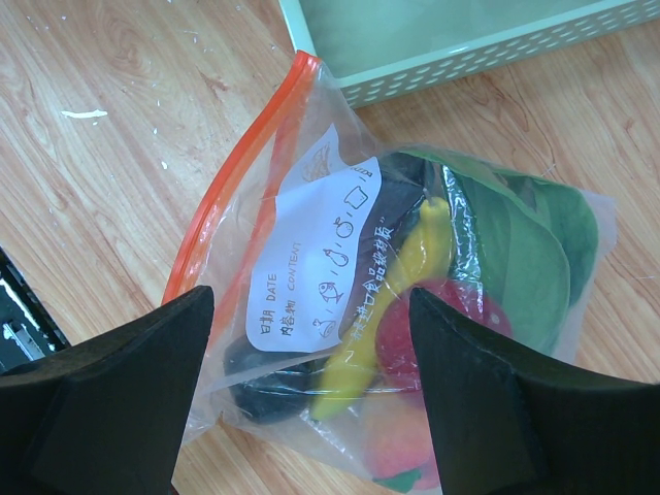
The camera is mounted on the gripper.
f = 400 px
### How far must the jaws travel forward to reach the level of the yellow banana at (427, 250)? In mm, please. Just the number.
55

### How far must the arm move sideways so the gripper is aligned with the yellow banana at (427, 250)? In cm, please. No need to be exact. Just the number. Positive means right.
6

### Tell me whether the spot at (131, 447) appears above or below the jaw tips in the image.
below

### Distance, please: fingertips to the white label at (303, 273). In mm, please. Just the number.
48

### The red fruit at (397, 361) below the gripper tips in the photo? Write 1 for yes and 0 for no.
1

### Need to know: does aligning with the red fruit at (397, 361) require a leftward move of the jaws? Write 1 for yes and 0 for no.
0

